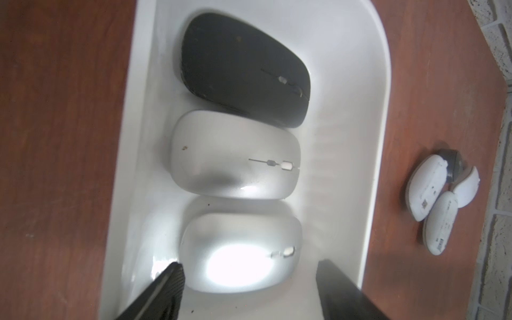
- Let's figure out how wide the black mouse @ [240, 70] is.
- About 2 in.
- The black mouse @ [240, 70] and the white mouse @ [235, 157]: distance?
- About 2 in.
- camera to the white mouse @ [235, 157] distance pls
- About 5 in.
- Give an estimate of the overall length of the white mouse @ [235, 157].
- About 4 in.
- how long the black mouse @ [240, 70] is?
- About 4 in.
